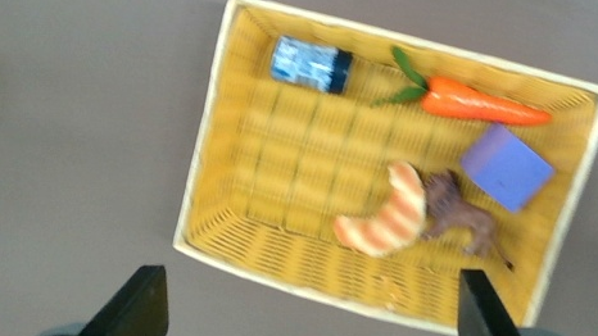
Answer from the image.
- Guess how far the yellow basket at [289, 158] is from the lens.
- 22.4 inches
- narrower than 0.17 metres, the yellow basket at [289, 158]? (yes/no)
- no
